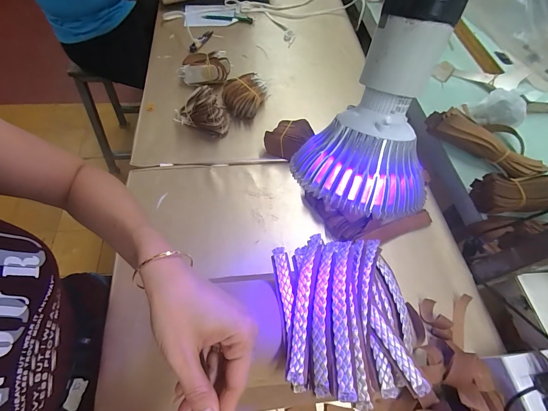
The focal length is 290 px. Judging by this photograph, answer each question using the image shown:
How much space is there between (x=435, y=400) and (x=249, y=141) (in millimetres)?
473

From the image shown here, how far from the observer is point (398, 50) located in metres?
0.152

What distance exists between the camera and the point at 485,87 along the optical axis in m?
0.628

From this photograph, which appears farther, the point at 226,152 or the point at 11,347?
the point at 226,152

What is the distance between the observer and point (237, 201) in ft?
1.587

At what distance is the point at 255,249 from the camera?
1.441ft

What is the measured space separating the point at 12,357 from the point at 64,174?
0.177 meters

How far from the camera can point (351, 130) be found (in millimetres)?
174

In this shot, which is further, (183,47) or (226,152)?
(183,47)

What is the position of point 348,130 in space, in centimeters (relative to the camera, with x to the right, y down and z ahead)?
(4.4, -4.5, 17.5)

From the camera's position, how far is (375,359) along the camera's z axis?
0.265m

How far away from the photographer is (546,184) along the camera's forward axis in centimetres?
45.6

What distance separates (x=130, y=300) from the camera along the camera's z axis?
1.229 ft

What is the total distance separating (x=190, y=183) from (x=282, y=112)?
0.817 feet

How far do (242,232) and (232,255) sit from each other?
42mm

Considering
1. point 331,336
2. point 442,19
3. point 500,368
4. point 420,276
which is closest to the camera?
point 442,19

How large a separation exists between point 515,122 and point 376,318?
1.657ft

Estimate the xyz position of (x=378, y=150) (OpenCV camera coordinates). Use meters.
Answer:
(0.060, -0.032, 0.171)

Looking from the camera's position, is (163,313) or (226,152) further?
(226,152)

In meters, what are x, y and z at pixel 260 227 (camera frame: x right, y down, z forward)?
(-0.023, 0.036, 0.460)

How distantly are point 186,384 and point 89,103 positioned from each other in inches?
45.70

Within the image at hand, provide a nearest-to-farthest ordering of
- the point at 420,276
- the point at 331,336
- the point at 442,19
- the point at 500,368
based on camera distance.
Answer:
the point at 442,19
the point at 331,336
the point at 500,368
the point at 420,276

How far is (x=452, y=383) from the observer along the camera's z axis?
0.341m
